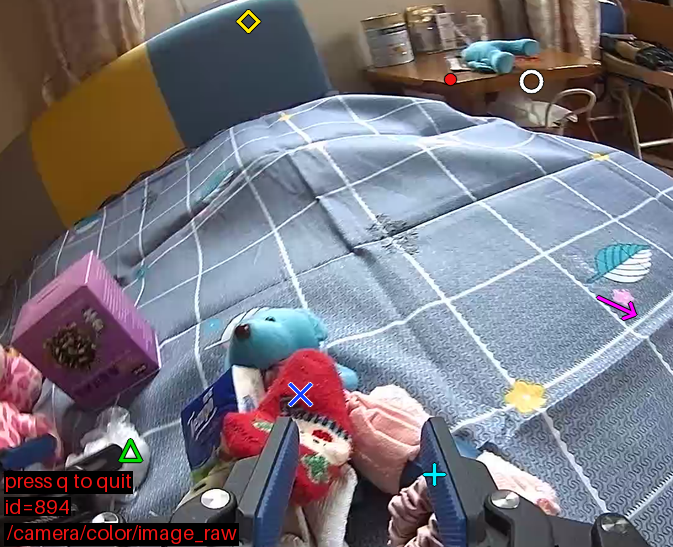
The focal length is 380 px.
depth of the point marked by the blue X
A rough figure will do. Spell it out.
Nineteen centimetres
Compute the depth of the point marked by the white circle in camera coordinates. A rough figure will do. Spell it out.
Seventy-two centimetres
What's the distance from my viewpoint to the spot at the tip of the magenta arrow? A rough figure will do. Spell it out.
Twenty-two centimetres
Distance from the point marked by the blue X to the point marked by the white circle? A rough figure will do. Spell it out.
Eighty-seven centimetres
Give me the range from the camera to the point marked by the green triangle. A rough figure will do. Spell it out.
Twenty-four centimetres
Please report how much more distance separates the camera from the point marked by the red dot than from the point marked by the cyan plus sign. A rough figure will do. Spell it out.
Sixty-four centimetres
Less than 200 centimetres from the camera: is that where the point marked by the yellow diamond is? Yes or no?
Yes
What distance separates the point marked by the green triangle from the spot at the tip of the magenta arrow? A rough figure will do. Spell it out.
Forty centimetres
